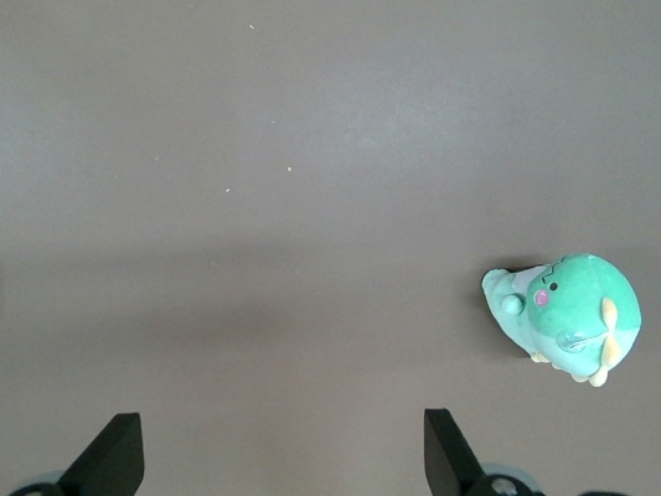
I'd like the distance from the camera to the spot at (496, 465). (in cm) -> It's 68.0 cm away.
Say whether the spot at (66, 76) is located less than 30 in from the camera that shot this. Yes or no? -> Yes.
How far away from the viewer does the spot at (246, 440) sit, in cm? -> The camera is 66.5 cm from the spot at (246, 440).
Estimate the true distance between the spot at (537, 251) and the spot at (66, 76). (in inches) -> I get 25.2 in.
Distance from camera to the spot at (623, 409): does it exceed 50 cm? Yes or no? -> Yes.
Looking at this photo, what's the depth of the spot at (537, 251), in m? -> I'd estimate 0.633 m.
